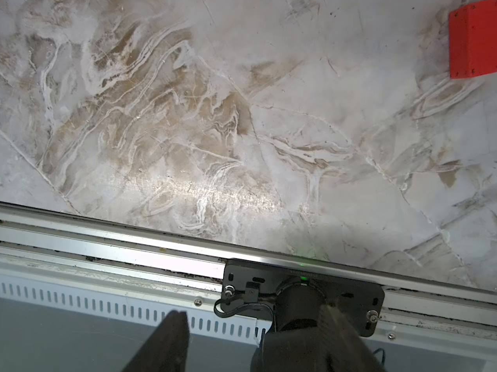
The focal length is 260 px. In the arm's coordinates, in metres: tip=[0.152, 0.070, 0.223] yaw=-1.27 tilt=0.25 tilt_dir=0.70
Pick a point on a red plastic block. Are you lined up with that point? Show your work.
Red plastic block: pixel (477, 20)
Spot straight below the gripper: (274, 174)
Gap right in the image ~ 0.172 m
Gap up in the image ~ 0.139 m
Image right, in the arm's axes = (cos(yaw), sin(yaw)) = (cos(-1.27), sin(-1.27)) = (0.296, -0.955)
Image up, in the arm's axes = (-sin(yaw), cos(yaw)) = (0.955, 0.296)
Move = gap right * image right + gap up * image up = 0.172 * (0.296, -0.955) + 0.139 * (0.955, 0.296) = (0.184, -0.123) m
Target = tip + move = (0.152, 0.070) + (0.184, -0.123) = (0.336, -0.053) m
Length of the move = sqrt(0.184**2 + (-0.123)**2) = 0.221 m
Lined up (within 0.02 m)? 0.221 >= 0.02, so no
